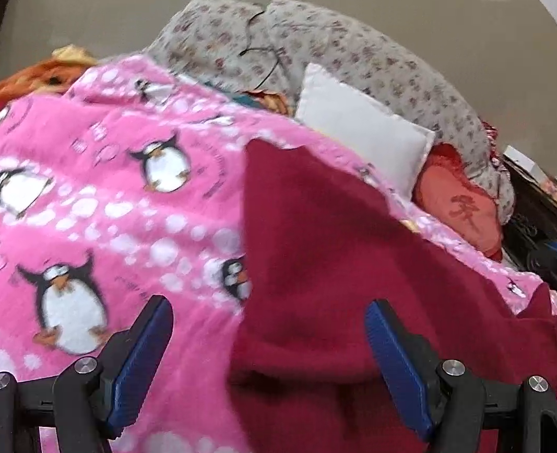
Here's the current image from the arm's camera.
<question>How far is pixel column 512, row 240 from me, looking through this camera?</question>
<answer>about 1.145 m</answer>
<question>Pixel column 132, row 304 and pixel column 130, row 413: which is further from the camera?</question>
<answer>pixel column 132, row 304</answer>
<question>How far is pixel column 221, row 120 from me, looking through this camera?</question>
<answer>about 0.319 m</answer>
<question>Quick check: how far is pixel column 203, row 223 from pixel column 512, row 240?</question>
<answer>about 1.436 m</answer>
